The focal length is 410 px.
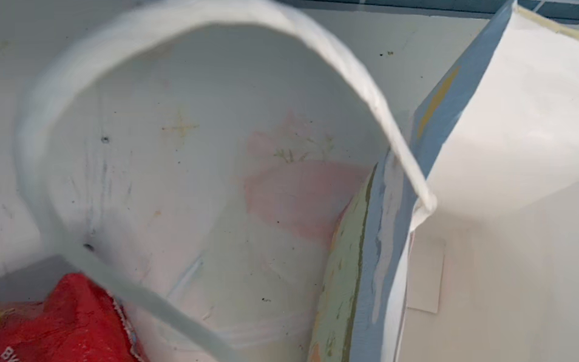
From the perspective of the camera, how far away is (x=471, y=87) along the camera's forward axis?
0.409 ft

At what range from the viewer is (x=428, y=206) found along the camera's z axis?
11.4 cm

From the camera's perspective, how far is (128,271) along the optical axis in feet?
1.186

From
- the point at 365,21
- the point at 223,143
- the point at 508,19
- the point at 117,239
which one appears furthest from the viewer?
the point at 365,21

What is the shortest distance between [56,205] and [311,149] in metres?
0.213

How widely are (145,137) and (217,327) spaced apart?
0.543 feet

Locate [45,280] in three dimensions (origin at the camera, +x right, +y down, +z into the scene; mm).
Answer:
(-187, 77, 358)

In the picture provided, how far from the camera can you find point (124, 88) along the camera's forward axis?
1.338 ft

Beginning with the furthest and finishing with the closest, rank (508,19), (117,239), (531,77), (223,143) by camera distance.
1. (223,143)
2. (117,239)
3. (531,77)
4. (508,19)

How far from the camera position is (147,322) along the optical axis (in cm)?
35.0

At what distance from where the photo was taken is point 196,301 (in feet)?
1.168

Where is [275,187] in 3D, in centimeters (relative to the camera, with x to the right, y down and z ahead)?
(-1.0, 0.9, 38.9)

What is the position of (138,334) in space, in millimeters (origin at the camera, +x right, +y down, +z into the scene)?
(-119, 118, 347)

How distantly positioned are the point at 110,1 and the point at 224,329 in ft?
0.955

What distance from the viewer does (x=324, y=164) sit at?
1.304 ft

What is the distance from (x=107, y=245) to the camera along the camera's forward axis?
0.367 meters

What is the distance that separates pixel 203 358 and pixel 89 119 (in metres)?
0.212

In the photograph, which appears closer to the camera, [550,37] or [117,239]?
[550,37]

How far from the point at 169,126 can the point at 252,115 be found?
0.233 feet

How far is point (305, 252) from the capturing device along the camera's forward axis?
1.221 feet

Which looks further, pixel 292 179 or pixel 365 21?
pixel 365 21

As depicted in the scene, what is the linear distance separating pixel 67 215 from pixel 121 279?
0.215 ft
